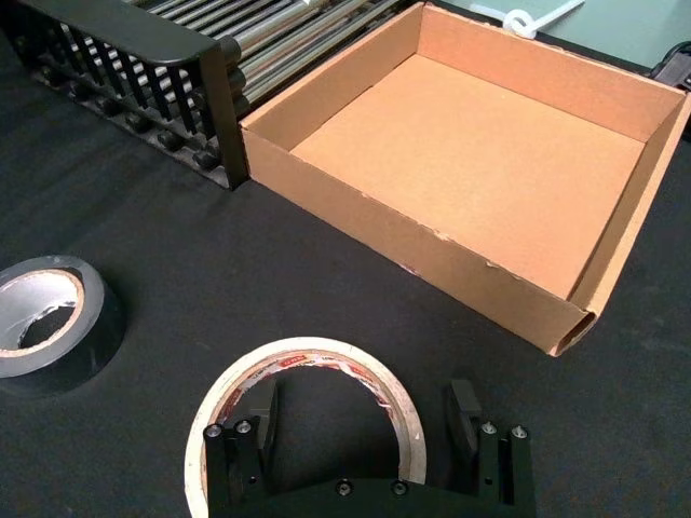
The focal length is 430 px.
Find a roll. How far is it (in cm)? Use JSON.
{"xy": [66, 351], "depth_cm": 17.0}
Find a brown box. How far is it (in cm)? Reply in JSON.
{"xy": [498, 161], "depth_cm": 27.8}
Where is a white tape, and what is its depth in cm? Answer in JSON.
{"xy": [306, 351], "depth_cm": 19.0}
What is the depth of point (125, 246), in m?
0.23
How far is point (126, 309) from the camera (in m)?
0.21
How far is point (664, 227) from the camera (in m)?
0.25
